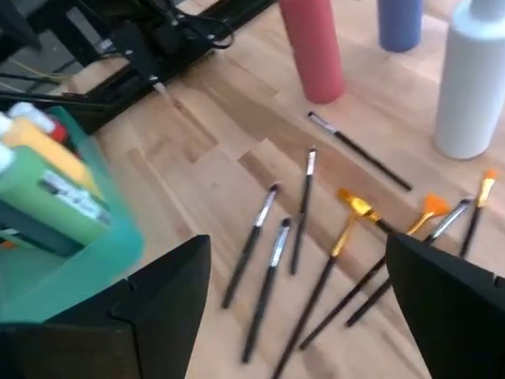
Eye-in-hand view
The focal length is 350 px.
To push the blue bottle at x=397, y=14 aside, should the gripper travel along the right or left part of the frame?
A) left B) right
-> B
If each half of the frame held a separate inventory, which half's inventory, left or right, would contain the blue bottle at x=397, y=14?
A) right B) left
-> A
